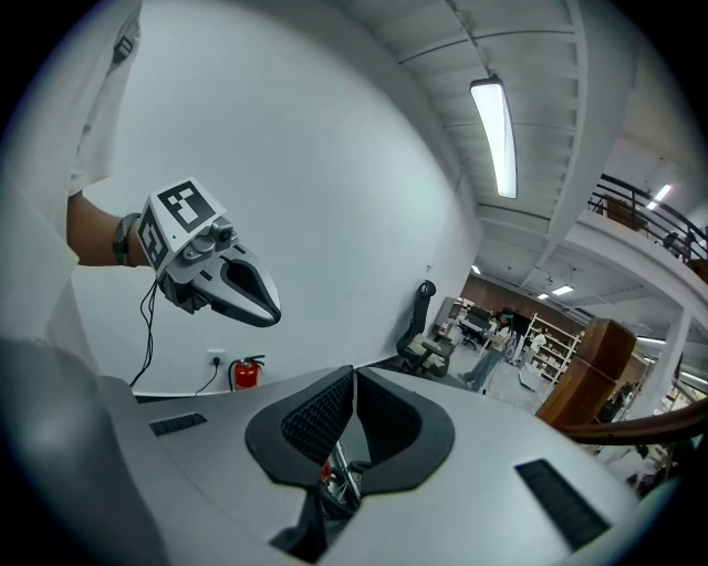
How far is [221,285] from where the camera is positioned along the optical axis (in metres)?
0.153

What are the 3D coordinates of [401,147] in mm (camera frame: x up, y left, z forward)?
(917, -305, 924)

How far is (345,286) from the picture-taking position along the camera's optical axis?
1.104m

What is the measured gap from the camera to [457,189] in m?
1.560

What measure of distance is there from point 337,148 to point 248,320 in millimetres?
907

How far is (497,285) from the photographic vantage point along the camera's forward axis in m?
4.951

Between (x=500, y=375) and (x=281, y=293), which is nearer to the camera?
(x=281, y=293)

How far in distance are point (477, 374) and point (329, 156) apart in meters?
3.647

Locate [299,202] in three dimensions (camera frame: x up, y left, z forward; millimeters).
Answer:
(382, 265, 722)

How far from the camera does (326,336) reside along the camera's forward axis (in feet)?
3.837

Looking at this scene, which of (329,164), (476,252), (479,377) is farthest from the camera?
(476,252)

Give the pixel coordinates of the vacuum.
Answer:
(328,473)

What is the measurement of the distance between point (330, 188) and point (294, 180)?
188mm

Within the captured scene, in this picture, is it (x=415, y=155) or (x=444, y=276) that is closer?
(x=415, y=155)

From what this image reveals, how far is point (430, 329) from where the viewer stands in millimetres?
2574

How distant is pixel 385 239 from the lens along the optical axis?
3.812 ft

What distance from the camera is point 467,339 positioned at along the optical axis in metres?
4.732

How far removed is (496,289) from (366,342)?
19.745 ft
